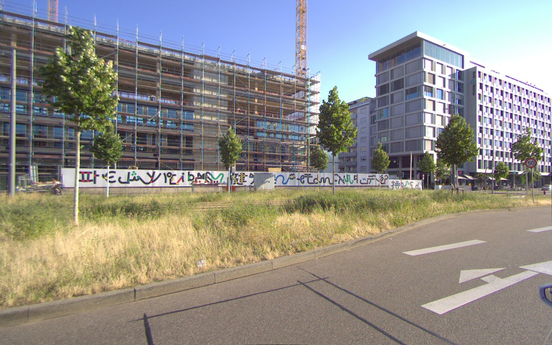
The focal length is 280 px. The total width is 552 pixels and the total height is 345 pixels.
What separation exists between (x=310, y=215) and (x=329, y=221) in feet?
3.66

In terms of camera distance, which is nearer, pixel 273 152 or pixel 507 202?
pixel 507 202

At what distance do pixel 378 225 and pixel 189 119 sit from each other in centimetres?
4018

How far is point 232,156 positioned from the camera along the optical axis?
25.7 meters

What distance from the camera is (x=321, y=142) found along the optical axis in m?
12.4

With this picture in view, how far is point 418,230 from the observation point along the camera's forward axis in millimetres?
7936

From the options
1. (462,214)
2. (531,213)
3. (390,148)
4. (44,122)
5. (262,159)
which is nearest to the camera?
(462,214)

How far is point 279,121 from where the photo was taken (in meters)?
54.2

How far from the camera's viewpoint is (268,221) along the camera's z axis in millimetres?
7271

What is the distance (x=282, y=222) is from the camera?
741 centimetres

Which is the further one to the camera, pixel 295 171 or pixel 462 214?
pixel 295 171

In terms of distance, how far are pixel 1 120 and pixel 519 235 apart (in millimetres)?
47770

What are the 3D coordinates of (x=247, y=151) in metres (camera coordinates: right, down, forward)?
(-5.46, -3.96, 49.87)

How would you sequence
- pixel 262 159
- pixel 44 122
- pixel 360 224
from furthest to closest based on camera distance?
pixel 262 159 > pixel 44 122 > pixel 360 224

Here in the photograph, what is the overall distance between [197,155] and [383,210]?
38.8 metres

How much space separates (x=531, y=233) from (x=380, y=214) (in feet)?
12.8

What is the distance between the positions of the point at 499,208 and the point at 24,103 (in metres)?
47.2

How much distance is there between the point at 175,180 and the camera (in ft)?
121

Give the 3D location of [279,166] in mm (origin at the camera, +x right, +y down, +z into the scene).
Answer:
(298, -1344, 45873)

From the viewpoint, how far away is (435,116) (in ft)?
229

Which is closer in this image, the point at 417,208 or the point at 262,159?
the point at 417,208

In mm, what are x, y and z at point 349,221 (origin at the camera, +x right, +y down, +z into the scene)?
(1967, 1239, 7807)

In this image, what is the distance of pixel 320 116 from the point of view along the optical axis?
12855 mm
